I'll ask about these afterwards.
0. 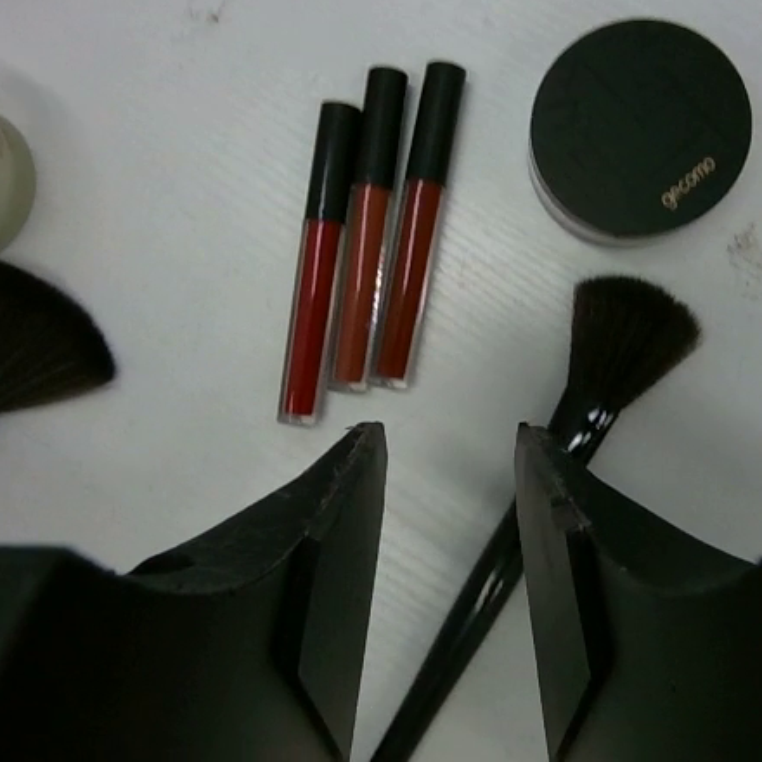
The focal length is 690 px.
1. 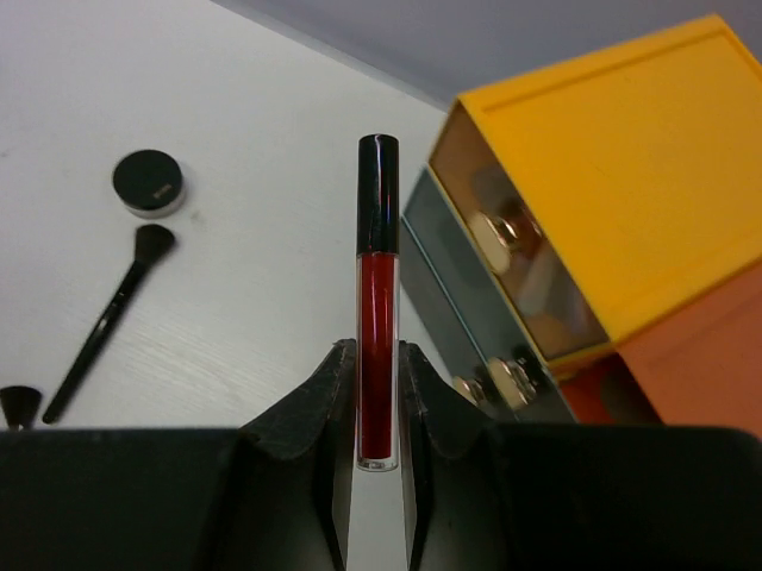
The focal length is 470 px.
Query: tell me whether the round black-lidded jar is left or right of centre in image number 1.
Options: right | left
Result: left
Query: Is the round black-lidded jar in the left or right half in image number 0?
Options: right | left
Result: right
